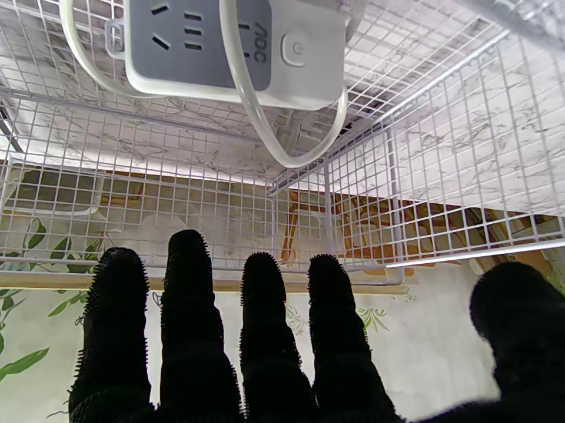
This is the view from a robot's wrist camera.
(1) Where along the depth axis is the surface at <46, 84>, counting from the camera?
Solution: The surface at <46, 84> has a depth from the camera of 0.284 meters.
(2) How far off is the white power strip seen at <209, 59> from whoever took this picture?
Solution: From the viewpoint of this photo, the white power strip seen at <209, 59> is 0.146 meters away.
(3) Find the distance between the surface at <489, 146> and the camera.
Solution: The distance between the camera and the surface at <489, 146> comes out to 0.410 meters.
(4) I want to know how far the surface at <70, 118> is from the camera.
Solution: The distance between the lens and the surface at <70, 118> is 0.347 meters.
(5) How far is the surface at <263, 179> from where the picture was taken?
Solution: The distance from the camera to the surface at <263, 179> is 0.535 meters.
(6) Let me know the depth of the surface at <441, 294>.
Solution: The distance between the camera and the surface at <441, 294> comes out to 0.817 meters.
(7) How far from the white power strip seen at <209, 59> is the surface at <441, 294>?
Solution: From the surface at <441, 294> to the white power strip seen at <209, 59> it is 0.846 meters.
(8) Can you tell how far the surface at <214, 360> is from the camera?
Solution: The depth of the surface at <214, 360> is 0.089 meters.
